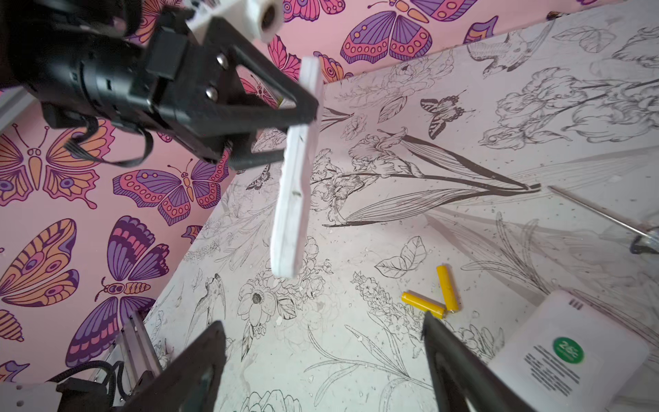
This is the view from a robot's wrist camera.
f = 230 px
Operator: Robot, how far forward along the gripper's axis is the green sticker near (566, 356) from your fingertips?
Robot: Approximately 4 cm
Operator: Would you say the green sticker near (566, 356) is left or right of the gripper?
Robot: Right
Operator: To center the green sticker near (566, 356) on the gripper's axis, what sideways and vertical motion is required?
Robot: Right 18 cm and down 8 cm
